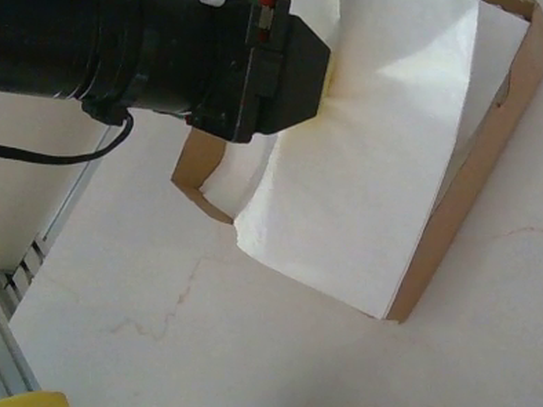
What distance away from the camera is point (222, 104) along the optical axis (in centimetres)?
24.8

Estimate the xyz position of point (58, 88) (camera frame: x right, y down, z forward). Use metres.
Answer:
(-0.083, -0.044, 0.217)

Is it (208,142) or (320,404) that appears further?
(208,142)

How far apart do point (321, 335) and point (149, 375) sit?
0.182 metres

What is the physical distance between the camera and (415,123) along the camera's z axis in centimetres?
28.5

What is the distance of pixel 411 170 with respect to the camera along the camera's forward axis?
0.953 ft

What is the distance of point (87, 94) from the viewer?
0.227 metres

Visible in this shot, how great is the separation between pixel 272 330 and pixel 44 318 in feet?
1.002

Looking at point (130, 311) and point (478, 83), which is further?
point (130, 311)

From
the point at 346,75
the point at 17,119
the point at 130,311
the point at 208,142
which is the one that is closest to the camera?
the point at 346,75

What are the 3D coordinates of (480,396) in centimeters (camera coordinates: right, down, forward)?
(12.7, 11.8, 31.8)

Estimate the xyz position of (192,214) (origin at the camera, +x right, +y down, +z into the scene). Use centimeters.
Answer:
(-7.1, 1.0, 49.6)

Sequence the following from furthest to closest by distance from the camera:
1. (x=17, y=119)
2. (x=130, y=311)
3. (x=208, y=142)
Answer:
(x=17, y=119) → (x=130, y=311) → (x=208, y=142)

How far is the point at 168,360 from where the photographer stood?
47.4 centimetres

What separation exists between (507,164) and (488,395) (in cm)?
14.4

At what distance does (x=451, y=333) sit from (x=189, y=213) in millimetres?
260

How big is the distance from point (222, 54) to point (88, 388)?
15.95 inches

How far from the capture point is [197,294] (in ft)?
1.547

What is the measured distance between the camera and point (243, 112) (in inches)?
9.48

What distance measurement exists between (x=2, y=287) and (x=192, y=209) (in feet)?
1.097

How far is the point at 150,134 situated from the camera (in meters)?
0.555

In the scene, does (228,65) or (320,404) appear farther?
(320,404)

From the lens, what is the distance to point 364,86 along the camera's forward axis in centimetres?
29.6
